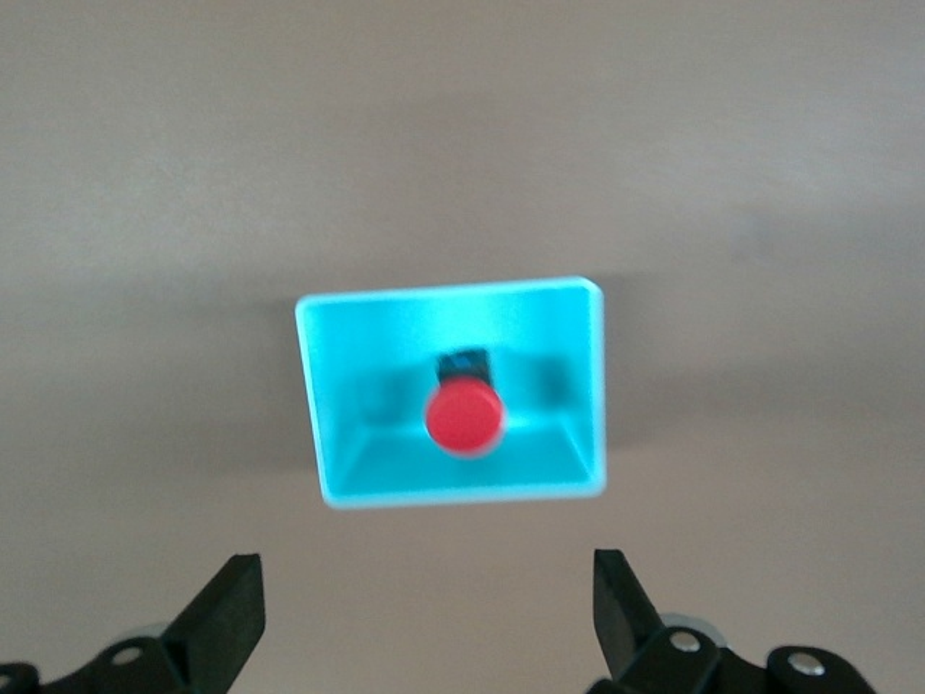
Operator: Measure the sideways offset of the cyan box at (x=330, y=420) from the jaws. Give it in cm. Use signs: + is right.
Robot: -6.2
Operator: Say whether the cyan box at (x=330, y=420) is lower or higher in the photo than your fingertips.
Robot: higher
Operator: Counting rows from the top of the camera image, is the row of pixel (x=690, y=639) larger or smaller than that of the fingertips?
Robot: larger
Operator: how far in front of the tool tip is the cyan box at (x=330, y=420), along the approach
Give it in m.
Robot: 0.134
